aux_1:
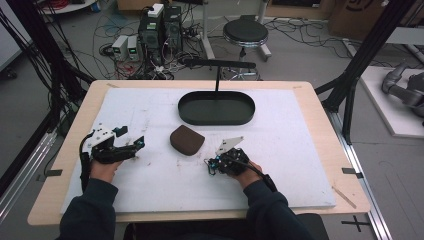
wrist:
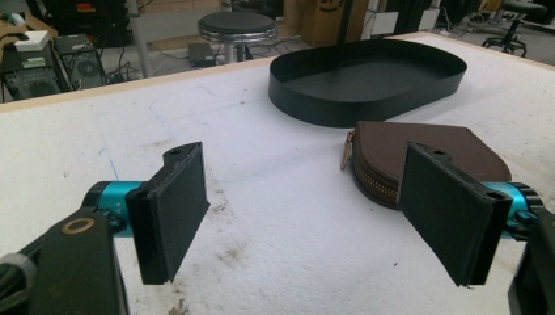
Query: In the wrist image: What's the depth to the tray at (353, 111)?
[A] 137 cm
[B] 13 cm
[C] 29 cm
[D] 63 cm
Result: [C]
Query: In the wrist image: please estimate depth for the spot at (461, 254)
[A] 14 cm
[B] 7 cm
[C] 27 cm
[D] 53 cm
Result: [B]
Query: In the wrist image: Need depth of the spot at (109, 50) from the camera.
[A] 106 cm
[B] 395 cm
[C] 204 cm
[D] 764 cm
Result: [C]
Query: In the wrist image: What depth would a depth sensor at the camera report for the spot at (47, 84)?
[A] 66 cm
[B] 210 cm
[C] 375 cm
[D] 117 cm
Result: [D]
